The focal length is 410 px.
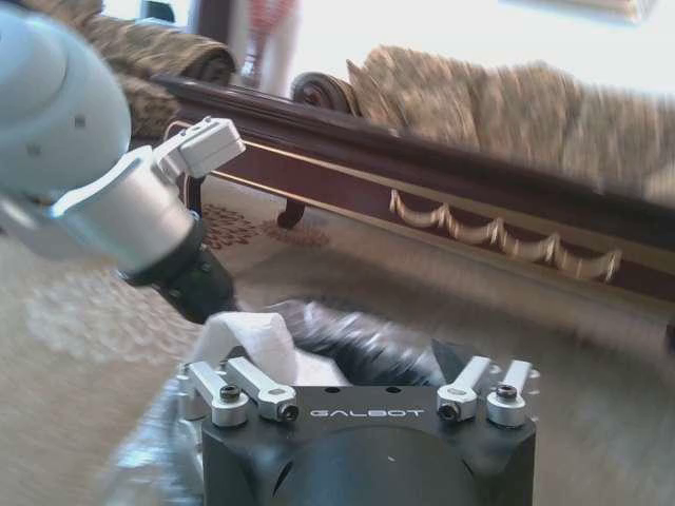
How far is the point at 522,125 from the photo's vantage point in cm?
231.3

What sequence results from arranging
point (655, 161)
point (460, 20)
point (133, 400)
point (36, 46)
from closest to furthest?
1. point (36, 46)
2. point (133, 400)
3. point (655, 161)
4. point (460, 20)

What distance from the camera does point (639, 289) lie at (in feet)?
2.551

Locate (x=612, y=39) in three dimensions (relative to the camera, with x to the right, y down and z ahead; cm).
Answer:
(159.5, -123.8, 234.3)

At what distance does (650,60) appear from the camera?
2305mm

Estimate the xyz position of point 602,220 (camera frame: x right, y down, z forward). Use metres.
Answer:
(0.503, -0.065, 0.765)

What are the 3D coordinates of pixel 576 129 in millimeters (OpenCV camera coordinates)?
(1331, -694, 2243)

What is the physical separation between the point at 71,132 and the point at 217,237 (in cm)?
129.9

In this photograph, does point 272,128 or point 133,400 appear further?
point 272,128

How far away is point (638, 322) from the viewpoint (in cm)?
166.3

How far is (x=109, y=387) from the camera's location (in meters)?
0.706

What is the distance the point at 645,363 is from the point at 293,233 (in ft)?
4.306

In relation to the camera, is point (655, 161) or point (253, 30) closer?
point (655, 161)

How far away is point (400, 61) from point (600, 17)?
1144 millimetres

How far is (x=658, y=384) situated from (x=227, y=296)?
4.543 ft

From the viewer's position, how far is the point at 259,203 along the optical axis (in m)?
2.030

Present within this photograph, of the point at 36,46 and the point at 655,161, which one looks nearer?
the point at 36,46

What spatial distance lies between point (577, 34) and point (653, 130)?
744 millimetres

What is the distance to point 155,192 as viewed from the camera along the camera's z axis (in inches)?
10.28

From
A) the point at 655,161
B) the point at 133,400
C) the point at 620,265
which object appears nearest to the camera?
the point at 133,400

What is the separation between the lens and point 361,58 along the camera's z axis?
2.809 m

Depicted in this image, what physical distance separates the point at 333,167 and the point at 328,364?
2.022 ft

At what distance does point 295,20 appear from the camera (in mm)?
2890
